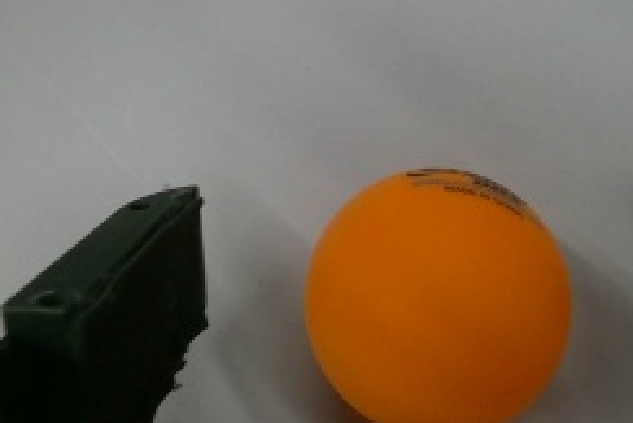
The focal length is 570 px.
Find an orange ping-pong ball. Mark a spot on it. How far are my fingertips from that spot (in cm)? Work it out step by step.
Where the fingertips would meet: at (422, 206), depth ≈ 11.2 cm
Orange ping-pong ball: at (439, 299), depth ≈ 7.4 cm
Forward = object depth − fingertip depth = 7.4 − 11.2 = -3.8 cm
Right of the fingertips ≈ -0.1 cm
Down from the fingertips ≈ 1.0 cm
Total distance = √(forward² + right² + down²) = √((-3.8)² + (-0.1)² + 1.0²) = 3.9 cm
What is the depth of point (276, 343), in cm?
10.4
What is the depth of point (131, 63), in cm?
13.7
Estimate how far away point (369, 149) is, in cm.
12.3
